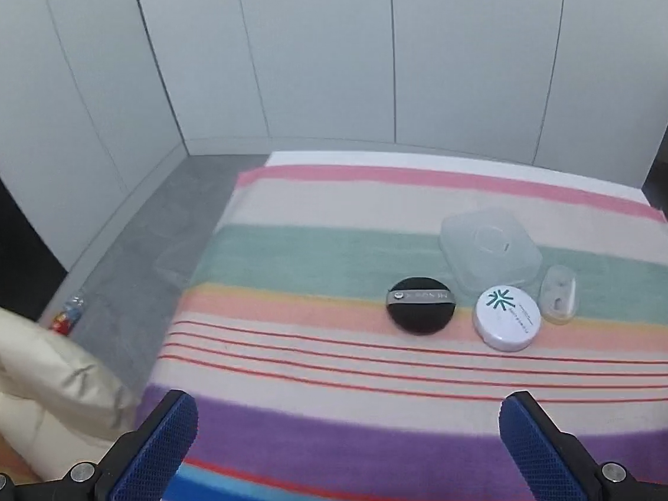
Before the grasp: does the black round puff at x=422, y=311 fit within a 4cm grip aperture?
No
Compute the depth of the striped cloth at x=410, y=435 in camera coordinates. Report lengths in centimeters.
24
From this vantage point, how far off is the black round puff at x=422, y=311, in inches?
11
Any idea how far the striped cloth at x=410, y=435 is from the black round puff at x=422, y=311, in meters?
0.10
